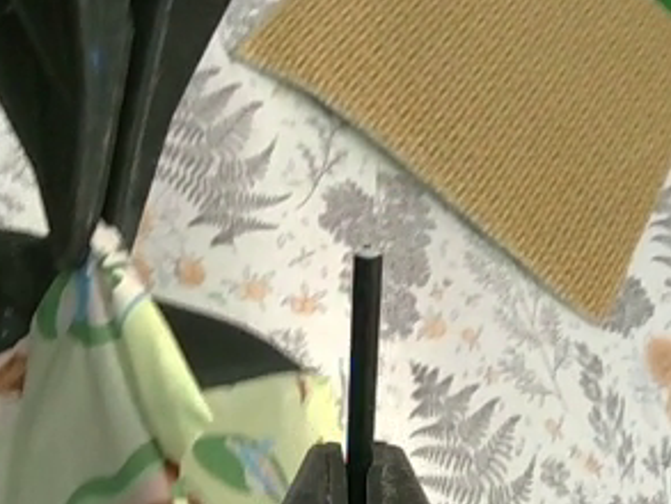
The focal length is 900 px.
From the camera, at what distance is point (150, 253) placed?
0.577 m

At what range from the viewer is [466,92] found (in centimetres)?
70.7

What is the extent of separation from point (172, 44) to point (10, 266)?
0.290 ft

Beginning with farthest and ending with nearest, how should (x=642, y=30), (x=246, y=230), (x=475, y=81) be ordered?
1. (x=642, y=30)
2. (x=475, y=81)
3. (x=246, y=230)

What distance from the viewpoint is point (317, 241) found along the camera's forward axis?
62.3 centimetres

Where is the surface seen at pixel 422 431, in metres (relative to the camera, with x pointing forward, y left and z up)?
(0.593, -0.059, -0.121)

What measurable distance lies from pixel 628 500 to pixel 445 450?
15.1 cm

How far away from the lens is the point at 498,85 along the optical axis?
28.46 inches

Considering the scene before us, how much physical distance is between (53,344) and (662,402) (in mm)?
558

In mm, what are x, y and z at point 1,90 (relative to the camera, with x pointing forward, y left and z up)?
(243, 87, 42)

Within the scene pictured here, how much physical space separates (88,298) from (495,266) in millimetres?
483

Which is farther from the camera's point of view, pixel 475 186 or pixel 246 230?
pixel 475 186

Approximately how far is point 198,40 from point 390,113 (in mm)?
453

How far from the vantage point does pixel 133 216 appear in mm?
227

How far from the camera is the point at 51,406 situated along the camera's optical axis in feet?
0.755

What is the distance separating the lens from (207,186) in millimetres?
610

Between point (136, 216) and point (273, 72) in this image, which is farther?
point (273, 72)

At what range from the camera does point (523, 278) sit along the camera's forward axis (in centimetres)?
67.5

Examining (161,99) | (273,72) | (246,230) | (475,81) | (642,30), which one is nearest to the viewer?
(161,99)

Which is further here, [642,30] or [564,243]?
[642,30]

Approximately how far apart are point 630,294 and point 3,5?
22.61 inches

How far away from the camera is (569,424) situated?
2.090 ft

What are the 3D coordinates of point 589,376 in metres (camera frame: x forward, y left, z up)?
(0.661, -0.190, -0.093)
